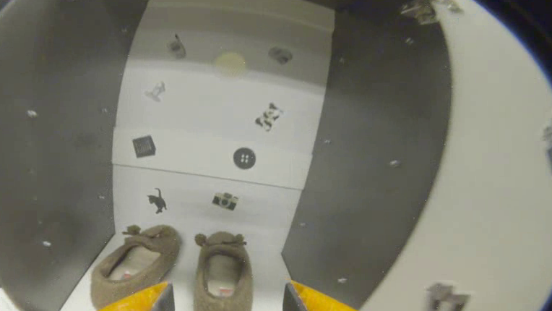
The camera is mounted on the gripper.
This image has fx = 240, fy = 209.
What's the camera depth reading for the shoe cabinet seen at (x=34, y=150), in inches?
about 5.5 inches
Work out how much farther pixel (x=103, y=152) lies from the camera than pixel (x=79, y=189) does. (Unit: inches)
about 2.8 inches
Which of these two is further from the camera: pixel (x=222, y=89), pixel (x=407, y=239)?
pixel (x=222, y=89)
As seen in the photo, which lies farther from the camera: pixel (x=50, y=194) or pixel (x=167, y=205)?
pixel (x=167, y=205)
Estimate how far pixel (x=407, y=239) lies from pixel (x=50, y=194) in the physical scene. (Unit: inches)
about 14.2 inches
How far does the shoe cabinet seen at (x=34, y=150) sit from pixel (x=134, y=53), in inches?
about 10.8 inches
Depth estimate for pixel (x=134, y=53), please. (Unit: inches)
about 13.0 inches
